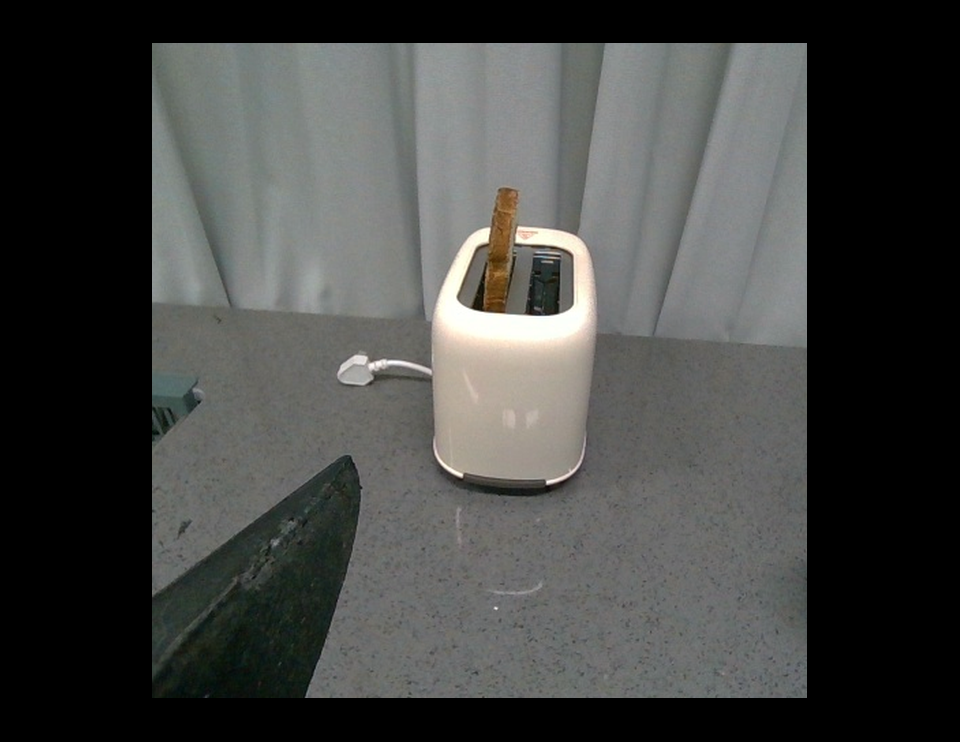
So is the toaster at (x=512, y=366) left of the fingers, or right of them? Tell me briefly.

The toaster at (x=512, y=366)? left.

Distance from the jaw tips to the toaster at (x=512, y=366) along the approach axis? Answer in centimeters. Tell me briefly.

Roughly 26.5 cm ahead of the tips.

